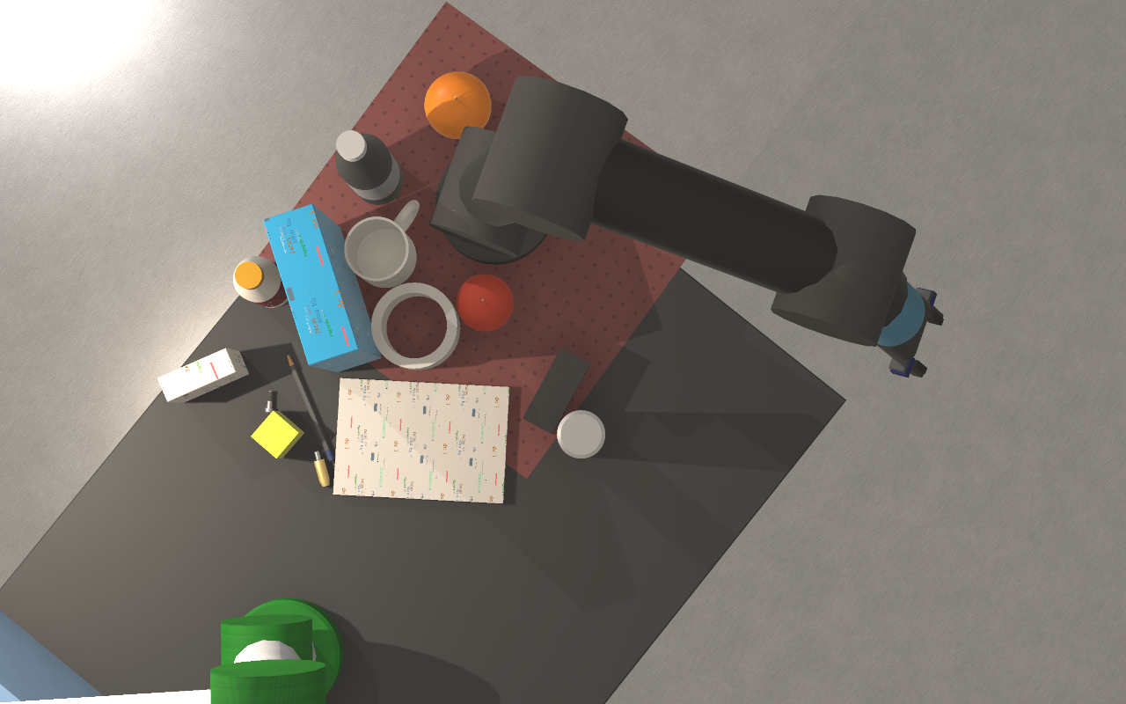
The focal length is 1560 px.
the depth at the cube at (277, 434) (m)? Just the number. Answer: 1.8
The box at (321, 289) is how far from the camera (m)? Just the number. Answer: 1.7
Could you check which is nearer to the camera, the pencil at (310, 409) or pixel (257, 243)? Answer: pencil at (310, 409)
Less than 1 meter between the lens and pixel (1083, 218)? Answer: no
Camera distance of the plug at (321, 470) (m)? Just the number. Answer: 1.8
